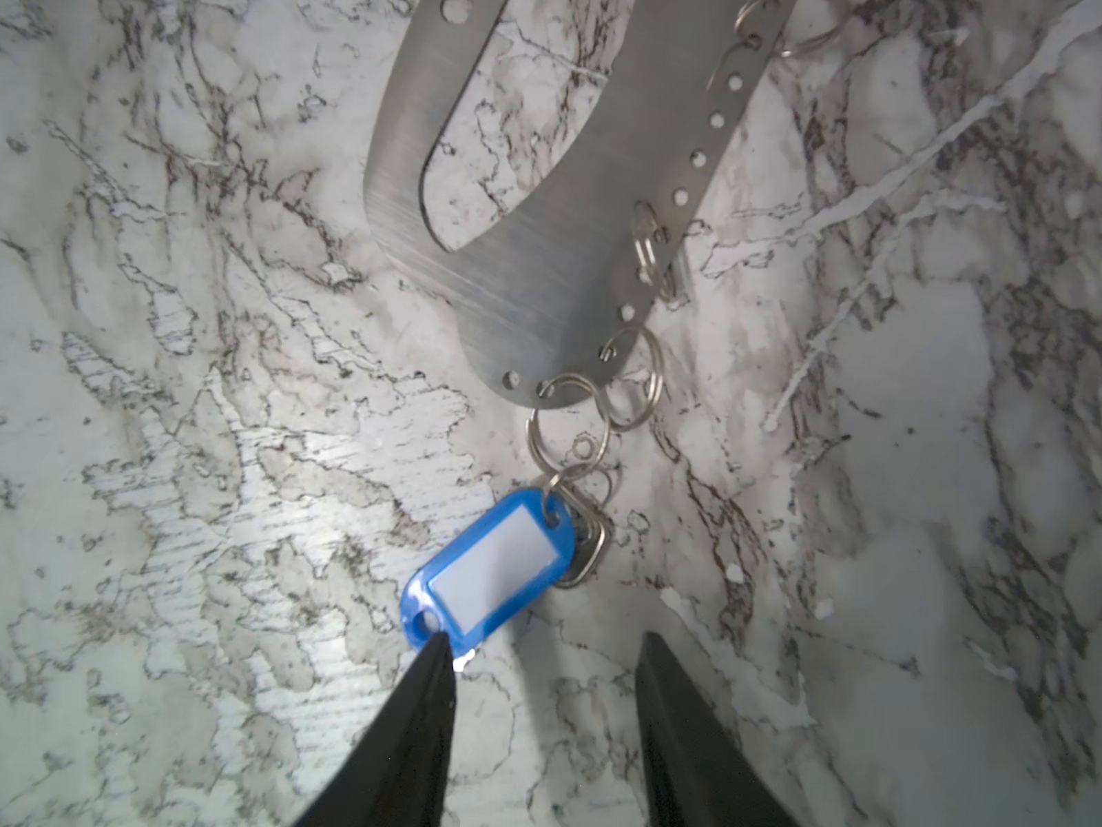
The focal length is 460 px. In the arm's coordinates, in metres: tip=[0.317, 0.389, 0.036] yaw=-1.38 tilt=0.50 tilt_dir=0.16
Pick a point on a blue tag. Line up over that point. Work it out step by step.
Blue tag: at (489, 566)
Going straight down, the gripper lands at: (540, 615)
Error right in the picture ≈ -0.012 m
Error up in the picture ≈ 0.013 m
Picture right, in the arm's axes = (cos(yaw), sin(yaw)) = (cos(-1.38), sin(-1.38)) = (0.190, -0.982)
Picture up, in the arm's axes = (-sin(yaw), cos(yaw)) = (0.982, 0.190)
Move = error right × picture right + error up × picture up = -0.012 × (0.190, -0.982) + 0.013 × (0.982, 0.190) = (0.010, 0.014) m
Target = tip + move = (0.317, 0.389) + (0.010, 0.014) = (0.327, 0.403) m
Distance to move = √(0.010² + 0.014²) = 0.017 m
Already lined up (within 0.02 m)? 0.017 < 0.02, so yes
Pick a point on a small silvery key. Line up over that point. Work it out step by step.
Small silvery key: at (590, 548)
Going straight down, the gripper lands at: (540, 615)
Error right in the picture ≈ 0.013 m
Error up in the picture ≈ 0.016 m
Picture right, in the arm's axes = (cos(yaw), sin(yaw)) = (cos(-1.38), sin(-1.38)) = (0.190, -0.982)
Picture up, in the arm's axes = (-sin(yaw), cos(yaw)) = (0.982, 0.190)
Move = error right × picture right + error up × picture up = 0.013 × (0.190, -0.982) + 0.016 × (0.982, 0.190) = (0.018, -0.010) m
Target = tip + move = (0.317, 0.389) + (0.018, -0.010) = (0.335, 0.379) m
Distance to move = √(0.018² + (-0.010)²) = 0.021 m
Already lined up (within 0.02 m)? 0.021 ≥ 0.02, so no
